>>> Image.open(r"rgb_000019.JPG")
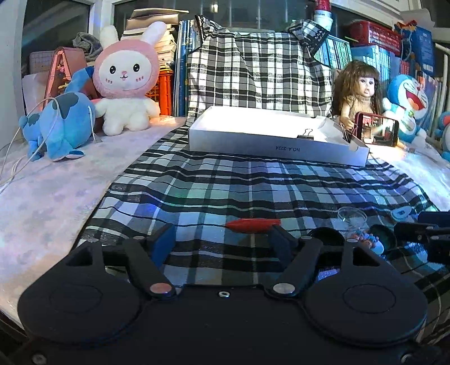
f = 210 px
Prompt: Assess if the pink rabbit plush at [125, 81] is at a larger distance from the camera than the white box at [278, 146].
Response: yes

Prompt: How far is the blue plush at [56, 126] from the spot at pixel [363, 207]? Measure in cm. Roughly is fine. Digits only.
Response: 50

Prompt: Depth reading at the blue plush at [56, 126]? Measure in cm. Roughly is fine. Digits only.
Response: 30

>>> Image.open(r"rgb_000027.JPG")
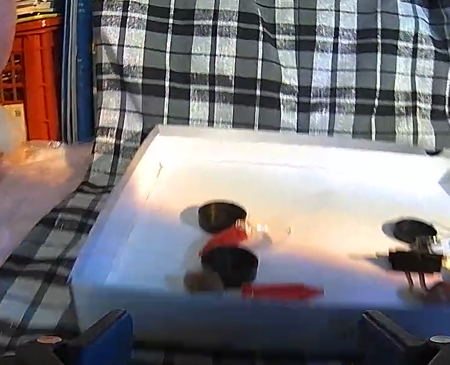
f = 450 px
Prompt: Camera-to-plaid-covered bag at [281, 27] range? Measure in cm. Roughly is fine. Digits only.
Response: 41

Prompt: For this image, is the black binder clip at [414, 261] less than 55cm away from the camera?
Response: yes

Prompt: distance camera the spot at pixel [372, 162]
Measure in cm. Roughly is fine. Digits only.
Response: 39

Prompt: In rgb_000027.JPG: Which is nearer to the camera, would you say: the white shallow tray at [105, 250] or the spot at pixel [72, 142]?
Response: white shallow tray at [105, 250]

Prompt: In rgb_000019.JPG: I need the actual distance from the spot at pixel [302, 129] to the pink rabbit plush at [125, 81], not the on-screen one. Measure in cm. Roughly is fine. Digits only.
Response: 43

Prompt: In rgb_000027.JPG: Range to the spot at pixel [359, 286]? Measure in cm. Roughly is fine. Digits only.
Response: 26

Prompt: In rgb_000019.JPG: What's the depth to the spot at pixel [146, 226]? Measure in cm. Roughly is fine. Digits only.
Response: 17

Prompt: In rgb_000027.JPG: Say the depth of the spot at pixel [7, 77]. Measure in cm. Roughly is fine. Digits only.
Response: 43

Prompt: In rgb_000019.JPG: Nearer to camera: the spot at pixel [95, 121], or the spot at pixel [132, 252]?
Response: spot at pixel [132, 252]

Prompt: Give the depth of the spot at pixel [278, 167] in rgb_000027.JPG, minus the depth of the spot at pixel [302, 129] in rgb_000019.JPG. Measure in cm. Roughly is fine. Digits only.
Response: -8

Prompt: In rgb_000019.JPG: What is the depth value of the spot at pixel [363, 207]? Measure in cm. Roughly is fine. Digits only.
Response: 20

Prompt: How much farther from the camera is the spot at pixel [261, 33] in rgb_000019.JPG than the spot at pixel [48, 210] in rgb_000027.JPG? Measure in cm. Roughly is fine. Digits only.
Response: 17

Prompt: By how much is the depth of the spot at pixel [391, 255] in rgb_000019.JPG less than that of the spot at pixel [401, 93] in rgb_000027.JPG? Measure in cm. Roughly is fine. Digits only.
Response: 28

